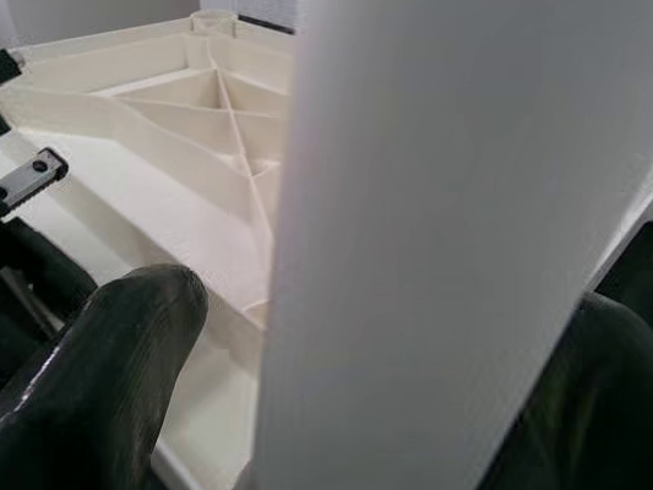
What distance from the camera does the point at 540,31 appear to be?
4.6 cm

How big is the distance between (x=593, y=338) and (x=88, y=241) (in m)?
0.275

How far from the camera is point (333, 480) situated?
0.221 feet

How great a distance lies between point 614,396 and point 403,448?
29mm

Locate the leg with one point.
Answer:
(455, 201)

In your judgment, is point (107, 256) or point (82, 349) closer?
point (82, 349)

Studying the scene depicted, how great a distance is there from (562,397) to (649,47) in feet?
0.151

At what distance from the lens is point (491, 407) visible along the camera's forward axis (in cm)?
6.6

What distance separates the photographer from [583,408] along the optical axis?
6.7 cm

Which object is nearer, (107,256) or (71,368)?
(71,368)

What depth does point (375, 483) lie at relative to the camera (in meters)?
0.066

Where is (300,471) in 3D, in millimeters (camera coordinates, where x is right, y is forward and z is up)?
(-4, 68, -32)

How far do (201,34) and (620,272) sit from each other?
1.529 feet

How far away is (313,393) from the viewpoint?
6.3 centimetres

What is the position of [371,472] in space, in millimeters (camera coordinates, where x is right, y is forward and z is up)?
(6, 65, -30)

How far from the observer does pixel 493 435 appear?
0.224 ft

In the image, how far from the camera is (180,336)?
3.05 inches
